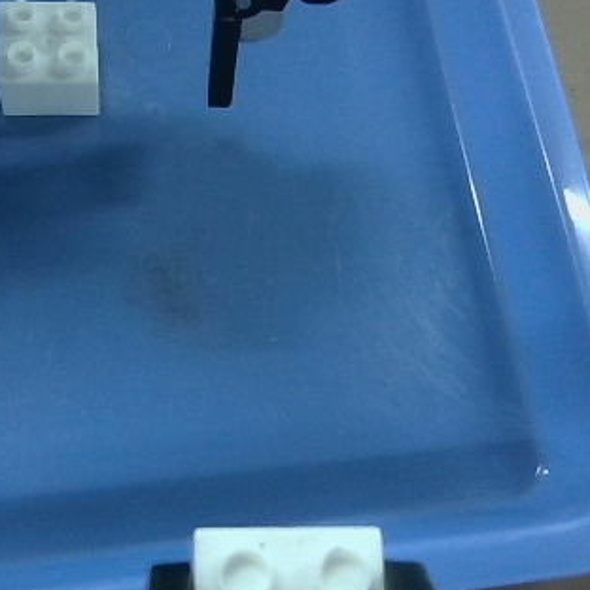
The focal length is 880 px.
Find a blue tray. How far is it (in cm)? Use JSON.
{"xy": [10, 352], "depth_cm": 27.0}
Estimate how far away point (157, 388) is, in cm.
27.2
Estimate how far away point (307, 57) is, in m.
0.321
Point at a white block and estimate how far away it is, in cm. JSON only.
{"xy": [48, 36], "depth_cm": 28.8}
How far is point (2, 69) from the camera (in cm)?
28.3
